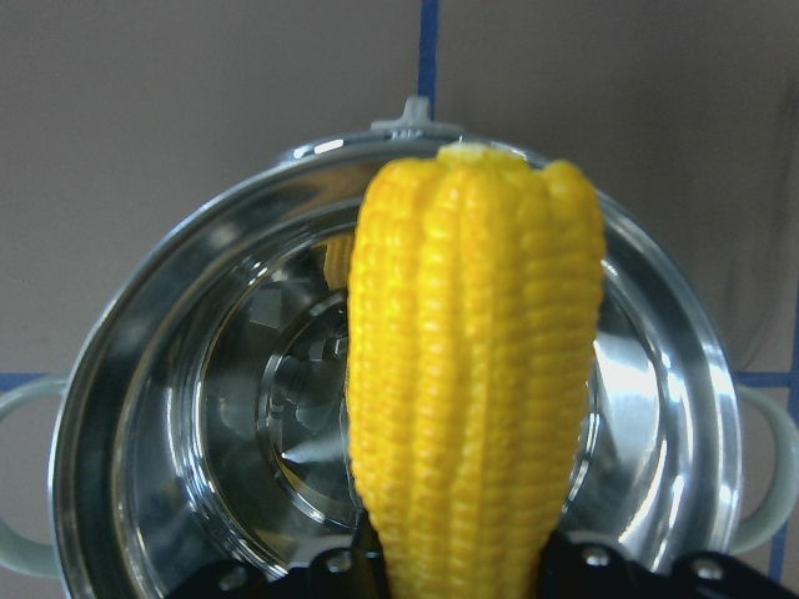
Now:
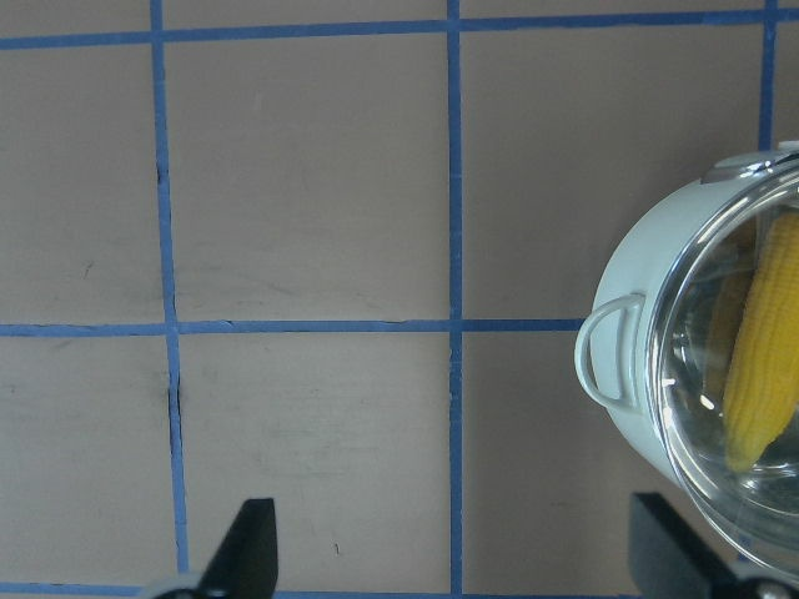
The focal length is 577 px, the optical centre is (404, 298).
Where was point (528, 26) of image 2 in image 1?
out of view
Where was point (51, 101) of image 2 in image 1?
out of view
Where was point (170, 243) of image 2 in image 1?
out of view
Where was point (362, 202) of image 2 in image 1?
out of view
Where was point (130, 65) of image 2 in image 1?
out of view
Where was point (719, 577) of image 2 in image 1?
on the gripper
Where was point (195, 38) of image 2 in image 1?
out of view
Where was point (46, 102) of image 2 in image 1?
out of view
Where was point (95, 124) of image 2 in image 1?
out of view
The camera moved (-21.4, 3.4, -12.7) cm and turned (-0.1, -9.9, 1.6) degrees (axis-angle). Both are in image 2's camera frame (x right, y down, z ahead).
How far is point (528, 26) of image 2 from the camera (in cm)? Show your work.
Same point in image 1: out of view, so can't triangulate
Depth ≈ 44.9 cm
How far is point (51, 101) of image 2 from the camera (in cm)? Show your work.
Same point in image 1: out of view, so can't triangulate
Depth ≈ 47.5 cm
